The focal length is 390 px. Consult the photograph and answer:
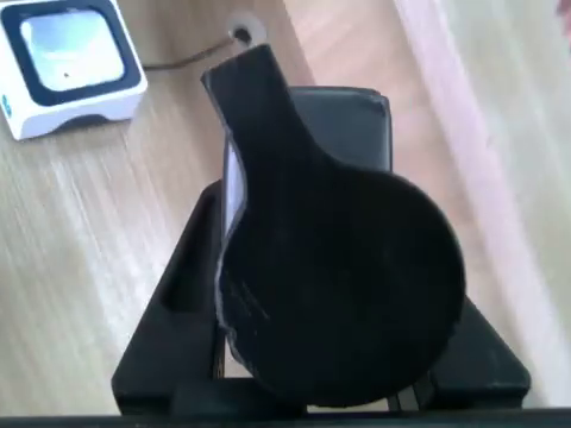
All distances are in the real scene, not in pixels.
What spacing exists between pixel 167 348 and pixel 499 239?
0.638 feet

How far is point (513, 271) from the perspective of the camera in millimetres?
214

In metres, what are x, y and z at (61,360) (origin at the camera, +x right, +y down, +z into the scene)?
(-0.167, 0.109, 0.277)

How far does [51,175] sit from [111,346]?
0.144 metres

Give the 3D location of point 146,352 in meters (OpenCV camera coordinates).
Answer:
(-0.027, 0.027, 0.073)

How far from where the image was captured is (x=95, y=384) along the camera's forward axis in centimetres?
28.8

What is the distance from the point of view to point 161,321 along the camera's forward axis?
79 mm

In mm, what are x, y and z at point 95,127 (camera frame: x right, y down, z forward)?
(-162, -74, 320)

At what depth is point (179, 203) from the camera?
35.3cm

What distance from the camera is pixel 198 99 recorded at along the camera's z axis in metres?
0.384

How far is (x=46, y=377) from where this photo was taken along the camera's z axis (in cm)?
27.0

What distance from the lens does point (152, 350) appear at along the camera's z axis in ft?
0.243

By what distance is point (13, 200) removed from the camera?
0.903 ft

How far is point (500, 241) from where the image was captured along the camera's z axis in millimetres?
214
